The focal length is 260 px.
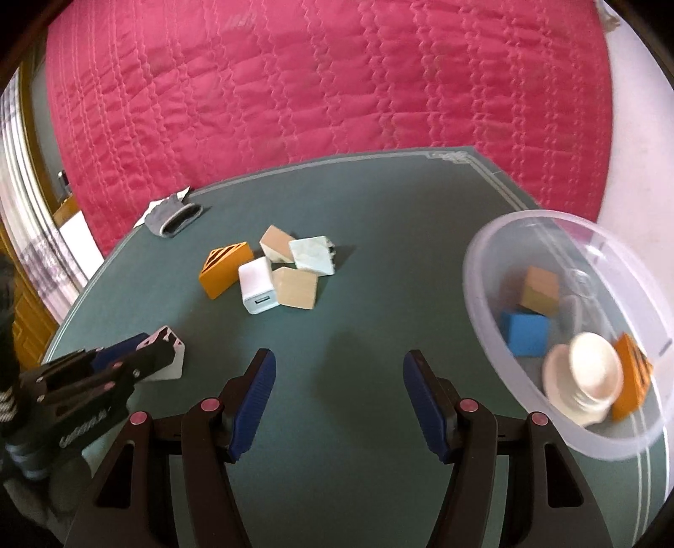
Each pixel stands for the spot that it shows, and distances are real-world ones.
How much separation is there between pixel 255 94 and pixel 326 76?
14.2 centimetres

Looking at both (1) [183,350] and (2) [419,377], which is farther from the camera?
(1) [183,350]

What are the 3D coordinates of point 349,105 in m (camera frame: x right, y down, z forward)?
(0.021, -0.340, 0.406)

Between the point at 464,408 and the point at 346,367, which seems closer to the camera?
the point at 464,408

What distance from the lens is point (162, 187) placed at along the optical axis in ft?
1.68

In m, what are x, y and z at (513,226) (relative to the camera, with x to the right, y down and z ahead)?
(0.152, -0.051, 0.183)

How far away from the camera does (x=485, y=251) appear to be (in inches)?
6.39

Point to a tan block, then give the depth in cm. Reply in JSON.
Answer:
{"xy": [539, 291], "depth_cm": 12.7}

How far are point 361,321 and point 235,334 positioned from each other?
0.10 m

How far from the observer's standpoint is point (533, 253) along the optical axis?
18.5cm

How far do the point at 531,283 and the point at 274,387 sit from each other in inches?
7.08

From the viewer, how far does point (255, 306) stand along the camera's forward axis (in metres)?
0.20

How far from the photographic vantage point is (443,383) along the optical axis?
84mm

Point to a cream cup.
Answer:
(590,377)

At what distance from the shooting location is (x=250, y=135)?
44.7cm

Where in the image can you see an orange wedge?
(632, 380)

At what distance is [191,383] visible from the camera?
0.16m

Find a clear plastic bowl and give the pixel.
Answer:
(489, 295)

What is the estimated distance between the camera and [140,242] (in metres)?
0.39

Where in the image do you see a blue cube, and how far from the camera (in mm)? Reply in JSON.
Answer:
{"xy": [525, 335], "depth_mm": 131}

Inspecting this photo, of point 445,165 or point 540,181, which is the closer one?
point 445,165

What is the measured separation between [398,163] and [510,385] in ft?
1.26
